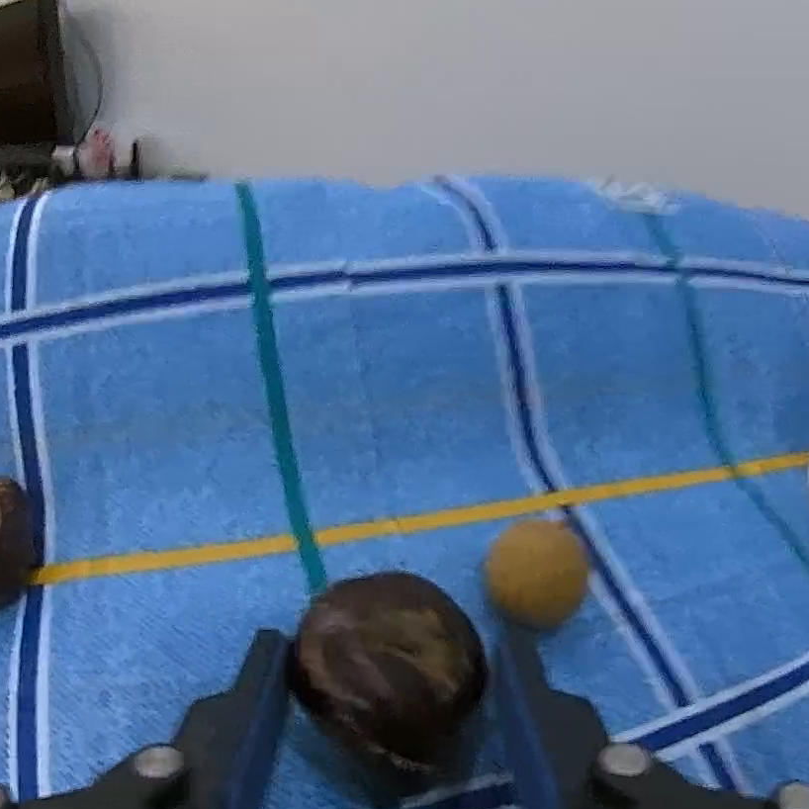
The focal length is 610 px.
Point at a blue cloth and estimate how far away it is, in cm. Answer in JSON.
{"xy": [405, 372], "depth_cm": 18.4}
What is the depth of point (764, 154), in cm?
77.3
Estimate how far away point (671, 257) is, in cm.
20.5
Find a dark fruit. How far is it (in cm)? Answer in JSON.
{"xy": [390, 670], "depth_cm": 10.5}
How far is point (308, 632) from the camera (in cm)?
11.3
